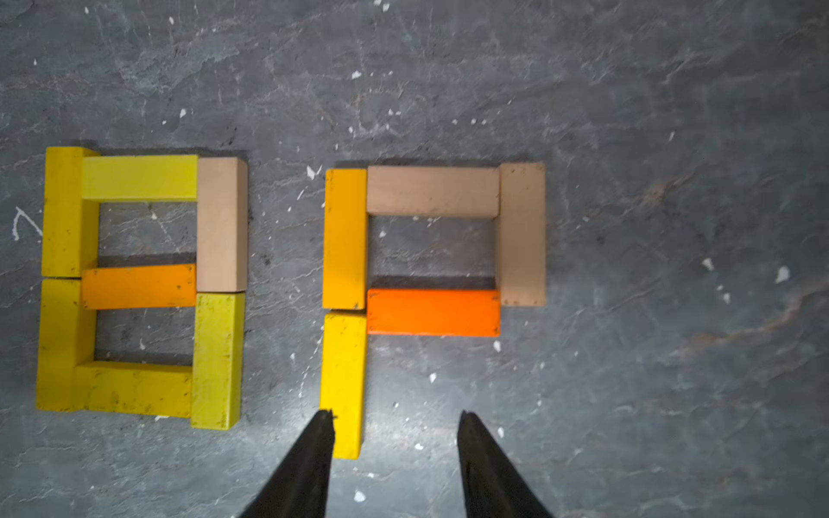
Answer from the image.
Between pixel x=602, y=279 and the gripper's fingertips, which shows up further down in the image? In the image, the gripper's fingertips appear further down.
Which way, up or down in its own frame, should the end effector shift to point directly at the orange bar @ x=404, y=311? It's down in the gripper's frame.
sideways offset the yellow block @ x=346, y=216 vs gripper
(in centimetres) Probably 3.8 cm left.
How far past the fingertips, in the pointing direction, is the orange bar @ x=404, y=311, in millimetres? Roughly 102 mm ahead of the tips.
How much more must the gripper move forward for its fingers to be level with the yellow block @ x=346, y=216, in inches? Still 5.1 in.
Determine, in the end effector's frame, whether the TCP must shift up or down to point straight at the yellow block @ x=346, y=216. Go up.
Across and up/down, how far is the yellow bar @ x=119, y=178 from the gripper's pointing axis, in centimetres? Shift 20.5 cm left and 4.3 cm up.
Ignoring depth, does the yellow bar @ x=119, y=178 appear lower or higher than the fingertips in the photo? The yellow bar @ x=119, y=178 is higher in the photo.
